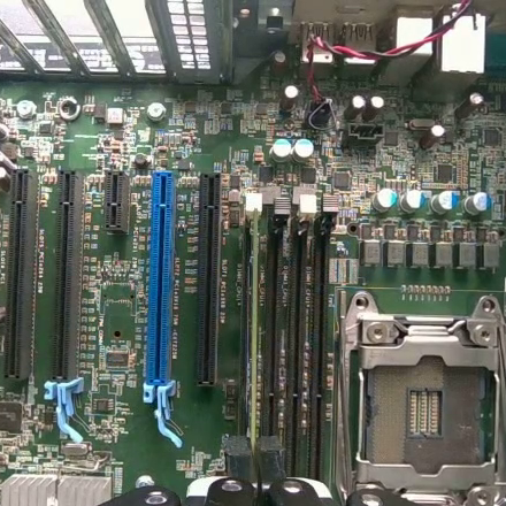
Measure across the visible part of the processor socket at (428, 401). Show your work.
Actual size: about 6.4 cm
Opposite edges: (353, 406), (498, 398)
Size in the image = sqrt((498 - 353)^2 + (406 - 398)^2) = 145 px
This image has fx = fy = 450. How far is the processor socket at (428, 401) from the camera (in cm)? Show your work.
Distance from the camera = focal length * actual size / size in the image = 450 * 6.4 / 145 = 19.9 cm
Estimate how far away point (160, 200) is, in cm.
19.2
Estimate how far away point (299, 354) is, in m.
0.20
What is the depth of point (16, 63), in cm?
19.1
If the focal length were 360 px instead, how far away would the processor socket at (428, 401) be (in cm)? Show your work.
Distance from the camera = focal length * actual size / size in the image = 360 * 6.4 / 145 = 15.9 cm
